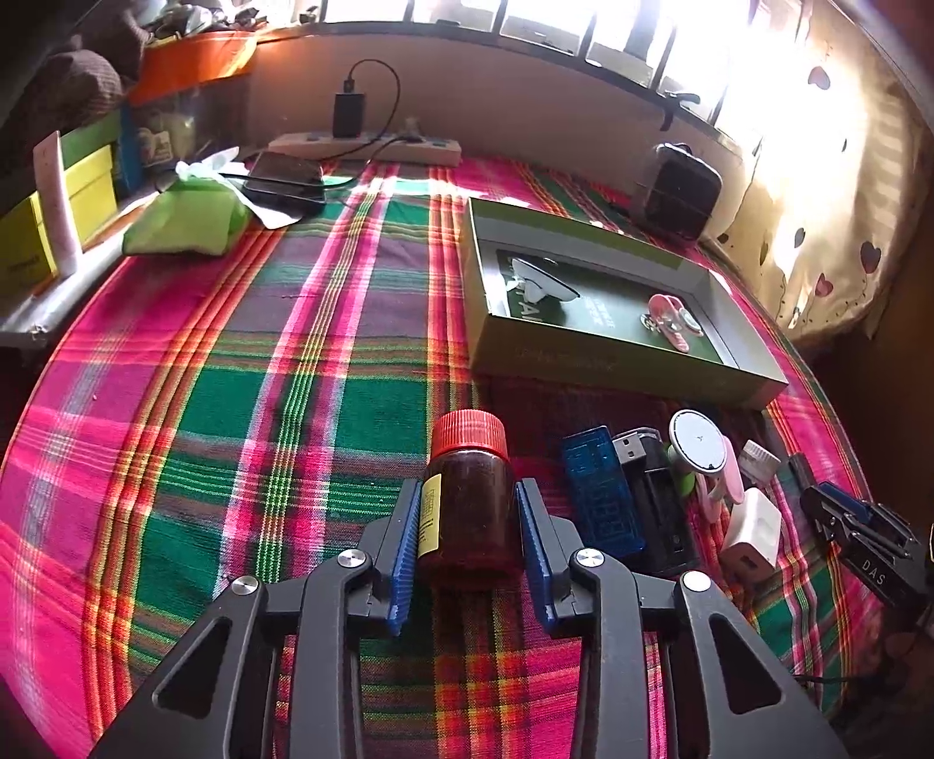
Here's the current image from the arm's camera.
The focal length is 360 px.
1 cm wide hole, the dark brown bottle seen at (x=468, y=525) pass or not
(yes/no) no
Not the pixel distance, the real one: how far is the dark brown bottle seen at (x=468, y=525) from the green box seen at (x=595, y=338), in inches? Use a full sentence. In the real scene, the dark brown bottle seen at (x=468, y=525) and the green box seen at (x=595, y=338) are separated by 4.1 in, point to point.
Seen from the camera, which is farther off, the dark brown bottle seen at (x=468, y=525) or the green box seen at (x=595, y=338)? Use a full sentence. Between the dark brown bottle seen at (x=468, y=525) and the green box seen at (x=595, y=338), the greater distance from the camera belongs to the green box.
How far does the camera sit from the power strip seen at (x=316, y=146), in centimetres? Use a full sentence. The depth of the power strip seen at (x=316, y=146) is 34.3 cm.
